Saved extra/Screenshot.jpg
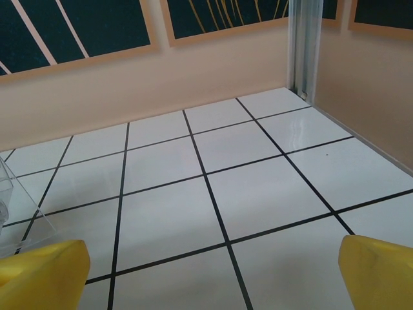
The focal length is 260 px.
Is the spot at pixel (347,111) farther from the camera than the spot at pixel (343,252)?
yep

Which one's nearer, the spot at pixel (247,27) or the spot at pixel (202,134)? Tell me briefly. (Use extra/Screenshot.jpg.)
The spot at pixel (202,134) is nearer.

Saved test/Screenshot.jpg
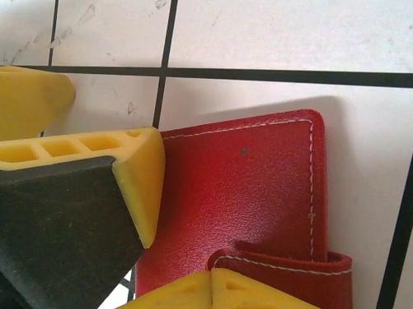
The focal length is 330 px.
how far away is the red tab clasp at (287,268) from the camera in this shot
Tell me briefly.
About 8.8 centimetres.

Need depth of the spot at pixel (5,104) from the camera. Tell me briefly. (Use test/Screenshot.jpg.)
Around 16.6 centimetres.

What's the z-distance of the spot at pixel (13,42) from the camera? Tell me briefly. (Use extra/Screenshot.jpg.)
Around 39.6 centimetres.

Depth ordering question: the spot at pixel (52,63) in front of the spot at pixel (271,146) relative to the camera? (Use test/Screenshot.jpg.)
nope

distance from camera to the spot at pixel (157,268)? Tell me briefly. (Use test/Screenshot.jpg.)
Approximately 12.4 centimetres.

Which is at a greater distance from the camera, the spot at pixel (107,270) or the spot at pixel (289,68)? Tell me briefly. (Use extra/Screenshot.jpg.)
The spot at pixel (289,68) is further away.

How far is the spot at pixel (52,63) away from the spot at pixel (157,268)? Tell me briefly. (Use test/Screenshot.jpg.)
Close to 14.7 centimetres.

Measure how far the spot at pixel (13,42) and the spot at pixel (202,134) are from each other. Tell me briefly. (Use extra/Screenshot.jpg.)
Just about 33.1 centimetres.

